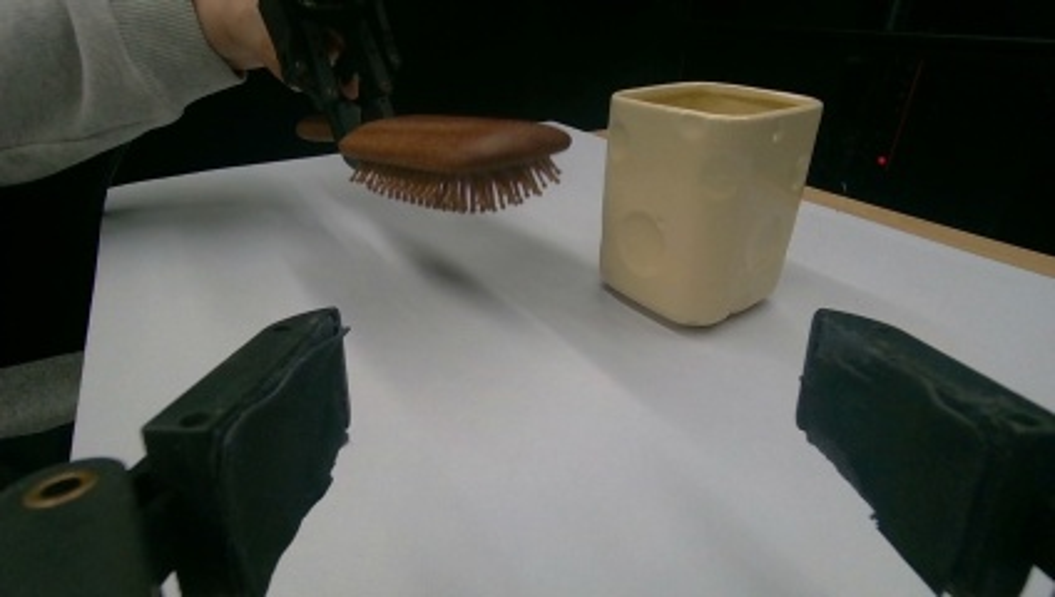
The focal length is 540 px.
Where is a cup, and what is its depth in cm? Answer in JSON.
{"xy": [707, 195], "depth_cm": 23.7}
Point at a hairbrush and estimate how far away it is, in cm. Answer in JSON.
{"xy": [454, 148], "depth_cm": 25.6}
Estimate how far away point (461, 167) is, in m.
0.256
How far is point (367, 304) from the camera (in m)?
0.306
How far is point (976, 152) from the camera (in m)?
1.386
